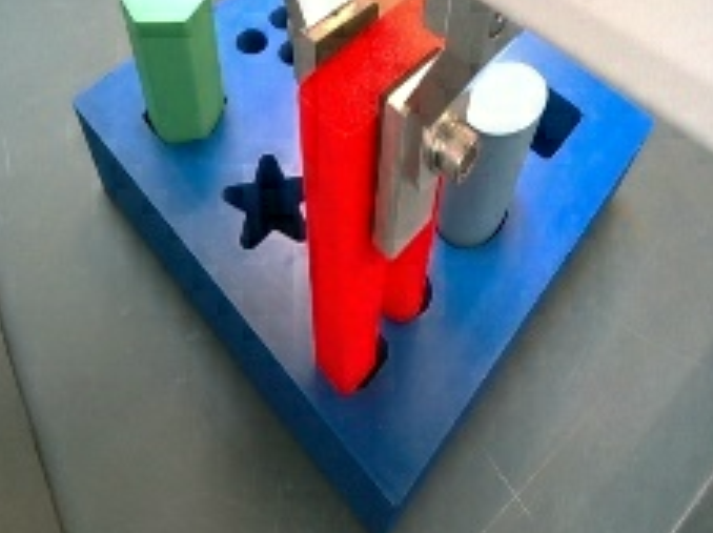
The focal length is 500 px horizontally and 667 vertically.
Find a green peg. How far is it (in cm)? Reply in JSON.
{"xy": [165, 4], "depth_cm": 21.7}
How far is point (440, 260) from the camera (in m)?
0.23
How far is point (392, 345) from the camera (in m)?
0.21
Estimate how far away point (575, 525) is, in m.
0.23
